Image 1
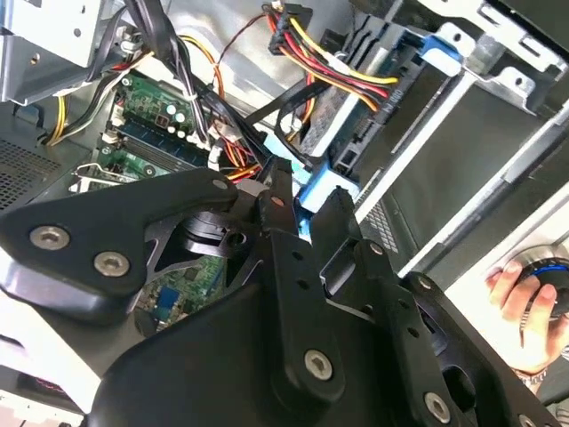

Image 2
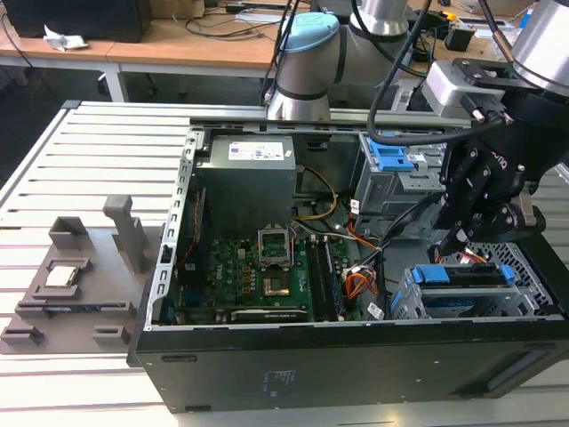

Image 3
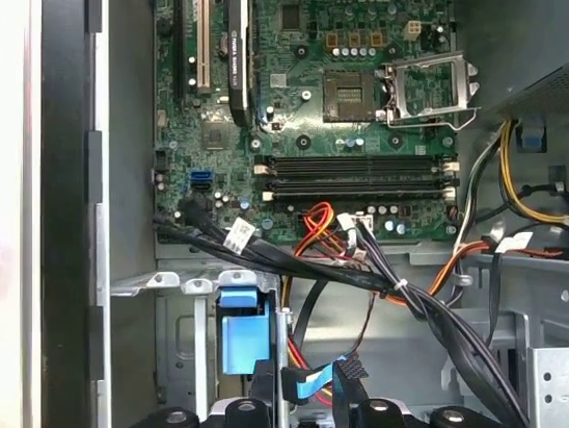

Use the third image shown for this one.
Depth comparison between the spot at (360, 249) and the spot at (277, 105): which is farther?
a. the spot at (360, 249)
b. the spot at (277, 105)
b
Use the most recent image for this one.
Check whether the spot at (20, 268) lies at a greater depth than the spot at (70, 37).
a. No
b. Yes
b
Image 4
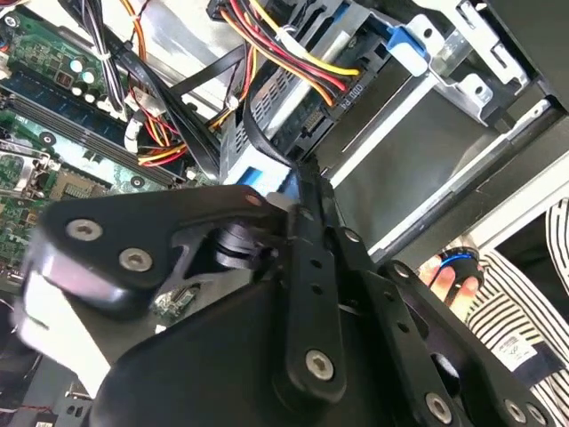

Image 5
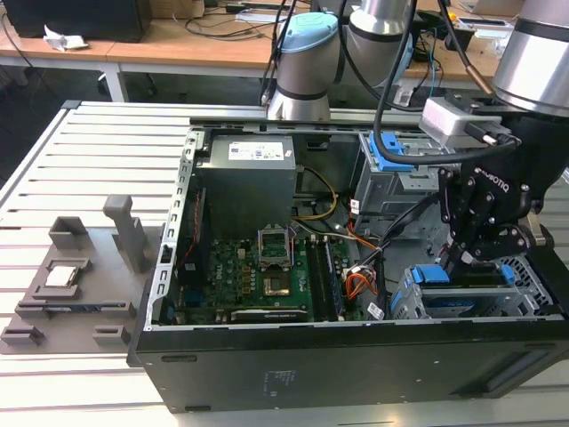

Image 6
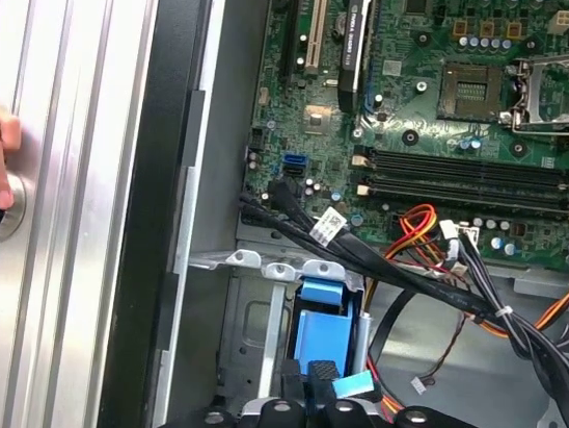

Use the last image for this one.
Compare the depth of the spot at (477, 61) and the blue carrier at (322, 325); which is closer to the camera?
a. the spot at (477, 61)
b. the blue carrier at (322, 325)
b
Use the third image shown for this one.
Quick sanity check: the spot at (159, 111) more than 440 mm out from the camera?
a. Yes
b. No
b
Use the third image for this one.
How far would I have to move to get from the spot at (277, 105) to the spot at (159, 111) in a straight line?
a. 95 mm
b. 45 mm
a
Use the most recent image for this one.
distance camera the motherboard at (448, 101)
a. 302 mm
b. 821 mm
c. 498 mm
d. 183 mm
a
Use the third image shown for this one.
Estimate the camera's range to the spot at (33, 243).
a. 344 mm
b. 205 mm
a
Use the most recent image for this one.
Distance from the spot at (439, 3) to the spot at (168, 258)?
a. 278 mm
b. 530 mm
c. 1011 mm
a
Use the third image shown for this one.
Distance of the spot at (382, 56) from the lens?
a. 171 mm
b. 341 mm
b
